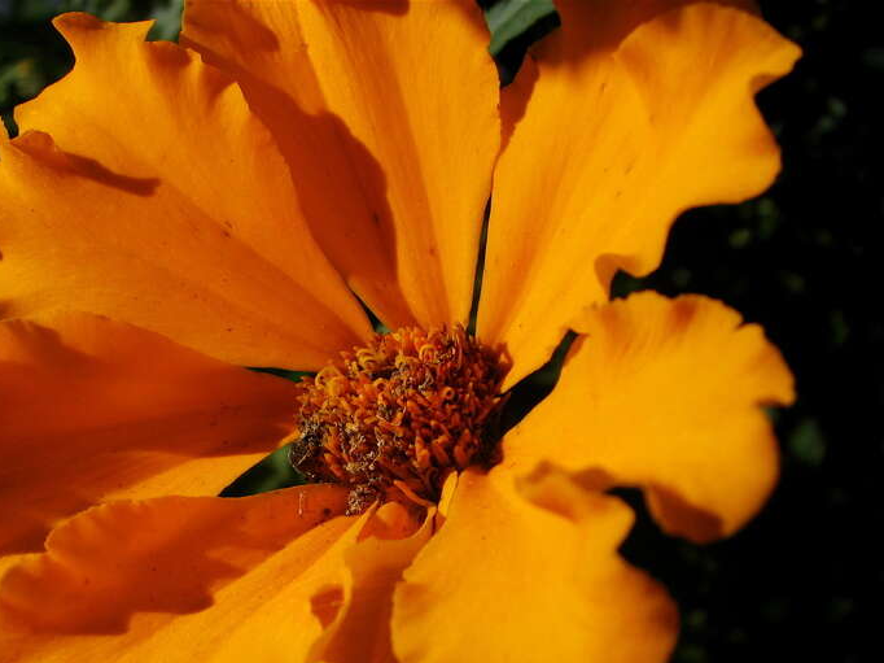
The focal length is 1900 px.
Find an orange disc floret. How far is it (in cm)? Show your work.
Location: (401, 415)
Edges: (292, 462), (504, 367)
Size in pixels = sqrt((504 - 292)^2 + (462 - 367)^2) = 232 px
True size ≈ 1.6 cm
Depth = focal length * true size / size in pixels = 1900 * 1.6 / 232 = 13.1 cm
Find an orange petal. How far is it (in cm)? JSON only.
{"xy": [49, 439], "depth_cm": 12.5}
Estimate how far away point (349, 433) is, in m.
0.129
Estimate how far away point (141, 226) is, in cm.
12.5
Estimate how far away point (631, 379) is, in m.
0.104
